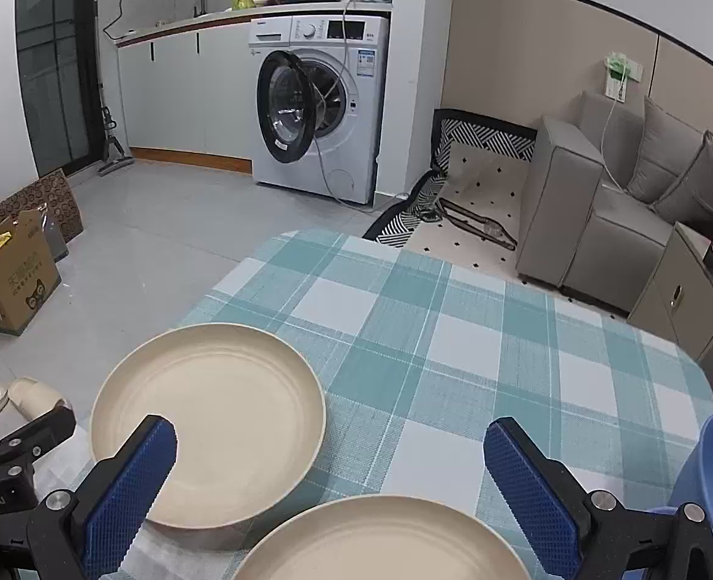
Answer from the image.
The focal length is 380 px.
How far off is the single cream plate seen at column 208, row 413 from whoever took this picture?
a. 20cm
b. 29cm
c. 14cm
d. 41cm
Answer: b. 29cm
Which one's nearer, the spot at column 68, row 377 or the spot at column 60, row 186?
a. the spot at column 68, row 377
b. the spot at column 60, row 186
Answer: a. the spot at column 68, row 377
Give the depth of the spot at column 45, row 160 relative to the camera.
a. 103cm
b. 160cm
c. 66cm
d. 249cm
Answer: b. 160cm
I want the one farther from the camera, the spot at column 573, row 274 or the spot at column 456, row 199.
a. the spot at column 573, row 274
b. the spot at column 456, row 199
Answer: b. the spot at column 456, row 199
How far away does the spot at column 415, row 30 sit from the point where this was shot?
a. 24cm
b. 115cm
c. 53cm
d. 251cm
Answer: b. 115cm
